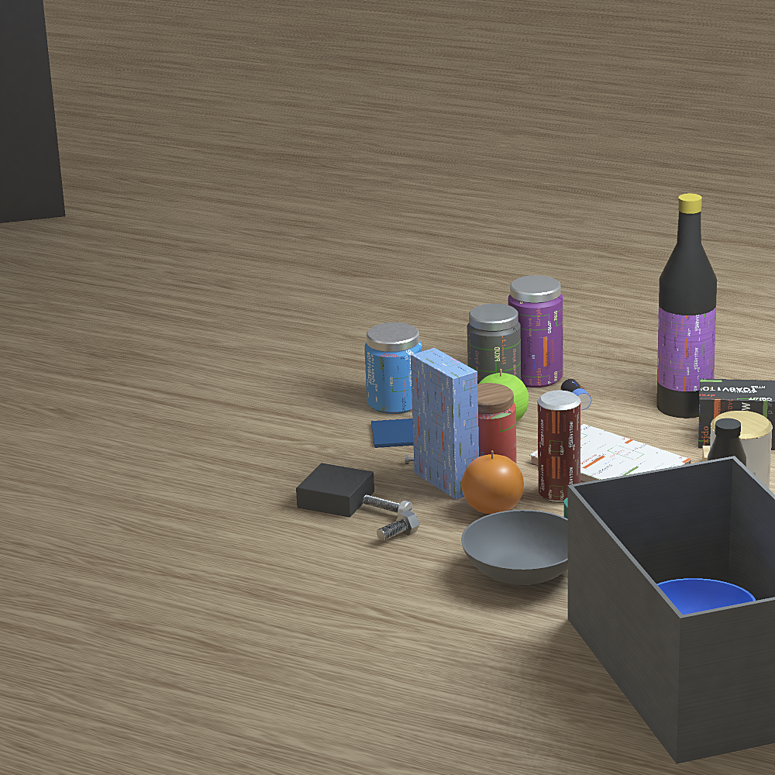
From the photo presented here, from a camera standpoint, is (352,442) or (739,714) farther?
(352,442)

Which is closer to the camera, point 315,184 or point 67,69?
point 315,184

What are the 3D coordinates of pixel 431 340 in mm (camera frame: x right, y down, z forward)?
(64, -69, 3133)

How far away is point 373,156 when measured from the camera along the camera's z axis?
3914 mm

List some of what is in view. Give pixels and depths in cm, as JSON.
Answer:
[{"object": "bolt", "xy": [387, 504], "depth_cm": 263.8}, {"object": "bottle", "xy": [686, 317], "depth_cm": 280.3}]

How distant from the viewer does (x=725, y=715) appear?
2.14 meters

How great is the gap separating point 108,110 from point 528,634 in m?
2.15

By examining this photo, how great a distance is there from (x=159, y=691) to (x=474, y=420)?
57.5 centimetres

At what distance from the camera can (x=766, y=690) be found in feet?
7.02

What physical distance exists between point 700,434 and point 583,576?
1.662 ft

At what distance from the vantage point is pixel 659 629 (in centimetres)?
212.9

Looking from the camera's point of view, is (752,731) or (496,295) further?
(496,295)

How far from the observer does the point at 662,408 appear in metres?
2.88

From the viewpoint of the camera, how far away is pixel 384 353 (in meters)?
2.87

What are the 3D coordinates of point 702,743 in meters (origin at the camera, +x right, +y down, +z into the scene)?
(0.317, 0.358, 2.142)

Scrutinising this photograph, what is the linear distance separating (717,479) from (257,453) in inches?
27.21

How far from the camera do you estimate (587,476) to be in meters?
2.70

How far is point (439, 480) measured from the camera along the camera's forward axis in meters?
2.70
